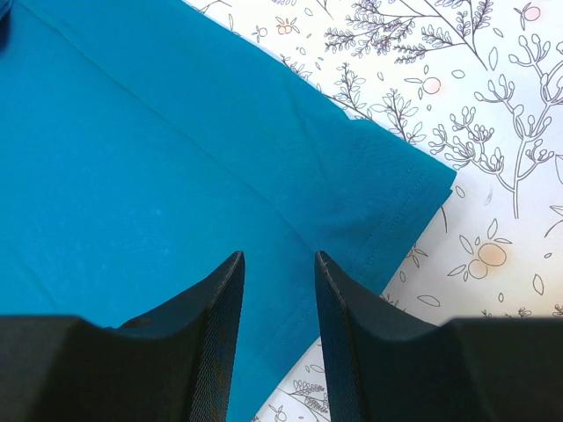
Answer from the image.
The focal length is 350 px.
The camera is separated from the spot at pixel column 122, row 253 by twenty-five centimetres.
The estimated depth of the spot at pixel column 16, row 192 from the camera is twenty-nine centimetres.
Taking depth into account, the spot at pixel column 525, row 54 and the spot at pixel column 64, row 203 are thirty-two centimetres apart.
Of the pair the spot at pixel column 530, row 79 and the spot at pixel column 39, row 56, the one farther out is the spot at pixel column 39, row 56.
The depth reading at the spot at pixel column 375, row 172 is nineteen centimetres.
